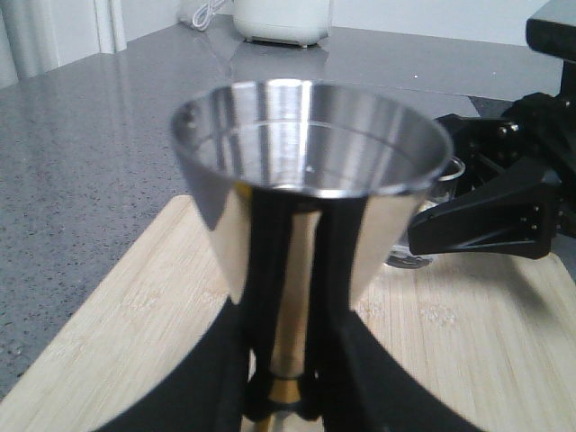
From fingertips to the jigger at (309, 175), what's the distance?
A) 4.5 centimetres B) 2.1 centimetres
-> A
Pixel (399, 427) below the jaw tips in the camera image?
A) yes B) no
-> A
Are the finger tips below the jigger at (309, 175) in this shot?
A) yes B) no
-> A
